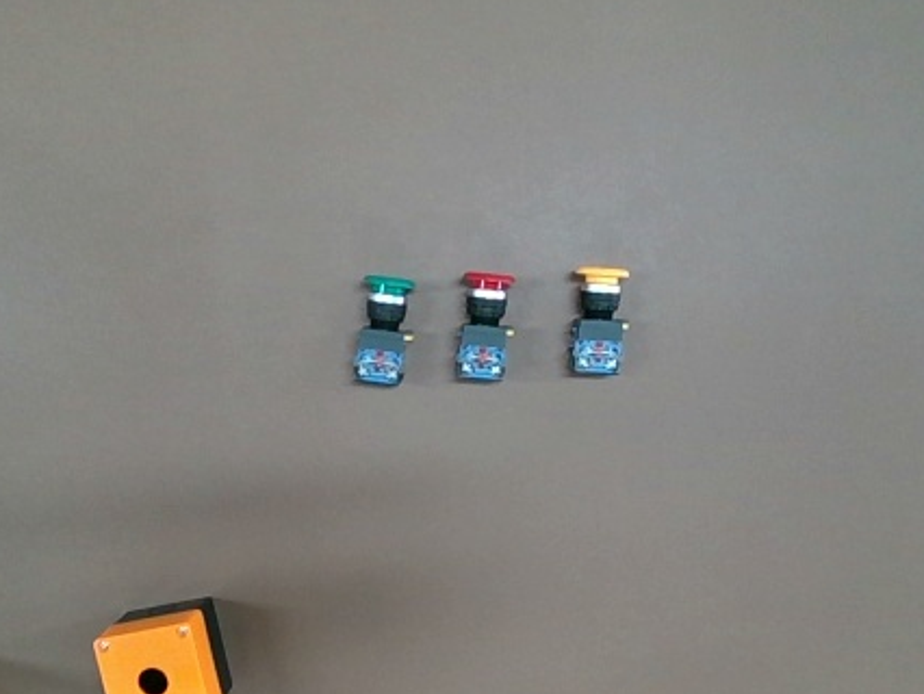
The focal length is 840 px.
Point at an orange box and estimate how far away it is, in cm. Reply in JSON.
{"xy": [163, 660], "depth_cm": 60.3}
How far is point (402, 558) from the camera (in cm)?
65.9
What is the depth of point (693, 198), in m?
0.629
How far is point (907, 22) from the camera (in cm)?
61.3
